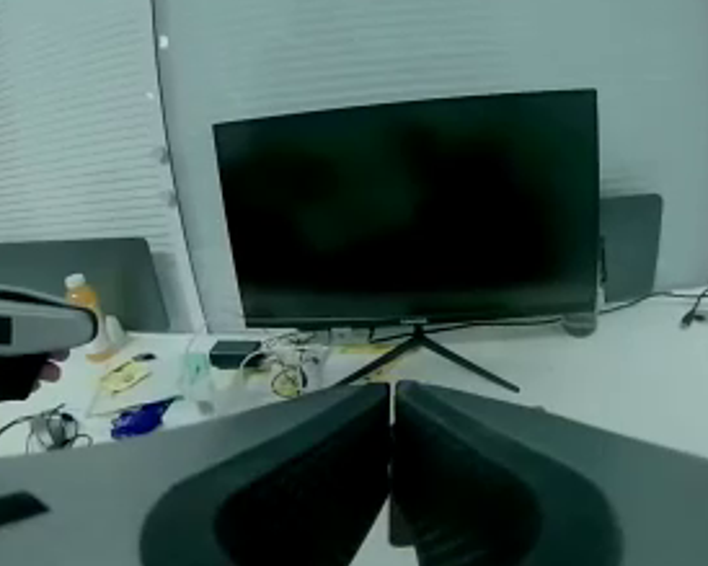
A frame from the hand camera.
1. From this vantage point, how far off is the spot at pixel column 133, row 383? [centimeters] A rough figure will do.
67
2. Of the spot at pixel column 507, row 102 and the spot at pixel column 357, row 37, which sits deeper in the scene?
spot at pixel column 357, row 37
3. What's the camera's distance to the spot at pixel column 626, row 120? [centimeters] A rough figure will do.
62
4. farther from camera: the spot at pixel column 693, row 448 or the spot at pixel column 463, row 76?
spot at pixel column 463, row 76
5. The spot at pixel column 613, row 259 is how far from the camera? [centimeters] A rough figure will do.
70
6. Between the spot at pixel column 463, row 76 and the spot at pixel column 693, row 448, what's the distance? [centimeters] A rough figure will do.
71
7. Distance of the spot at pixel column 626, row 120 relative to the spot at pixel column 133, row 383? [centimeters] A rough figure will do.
106
